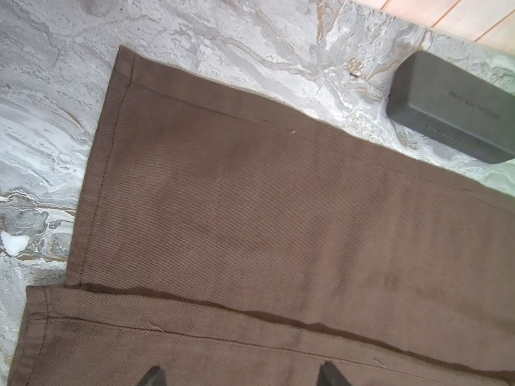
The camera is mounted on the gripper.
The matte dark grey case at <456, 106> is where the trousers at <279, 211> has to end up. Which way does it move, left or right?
Right.

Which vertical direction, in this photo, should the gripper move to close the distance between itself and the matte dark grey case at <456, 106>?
Up.

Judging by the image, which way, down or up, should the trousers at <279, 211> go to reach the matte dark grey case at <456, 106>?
Up.

